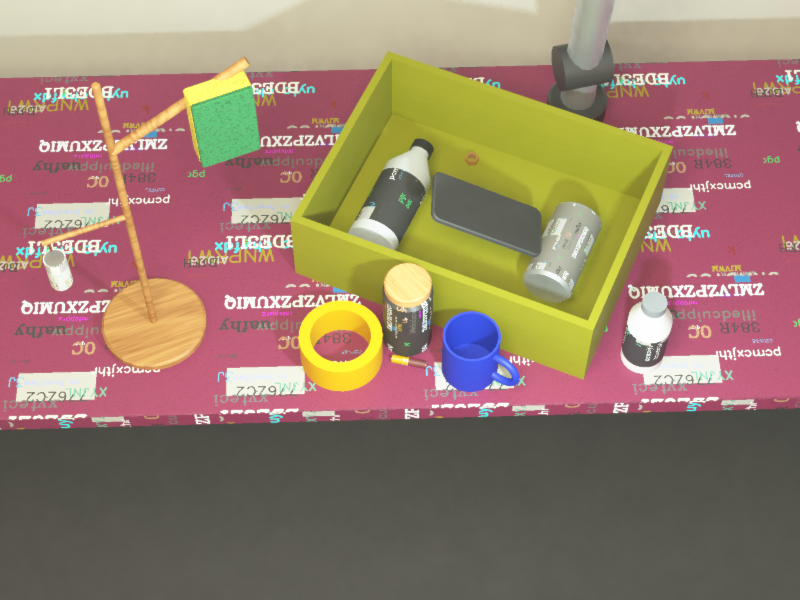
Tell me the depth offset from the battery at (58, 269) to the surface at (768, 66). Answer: 0.45 m.
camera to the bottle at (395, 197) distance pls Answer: 2.10 m.
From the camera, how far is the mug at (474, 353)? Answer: 2.05 m.
